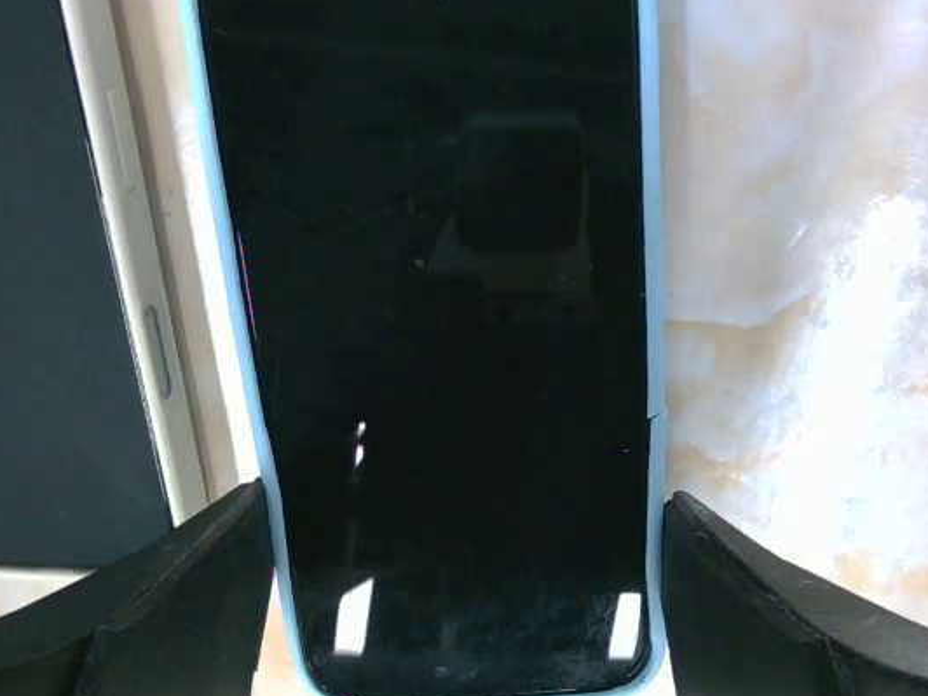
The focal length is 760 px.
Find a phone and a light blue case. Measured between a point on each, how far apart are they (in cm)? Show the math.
Phone: at (431, 150), depth ≈ 11.9 cm
Light blue case: at (196, 54), depth ≈ 11.7 cm
Offset in the image plane ≈ 3.9 cm
Depth offset = 11.9 - 11.7 = 0.2 cm
Total distance = √(offset in the image plane² + depth offset²) = √(3.9² + 0.2²) = 3.9 cm
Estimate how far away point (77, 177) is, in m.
0.138
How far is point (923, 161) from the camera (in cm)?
12.8
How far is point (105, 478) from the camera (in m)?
0.161
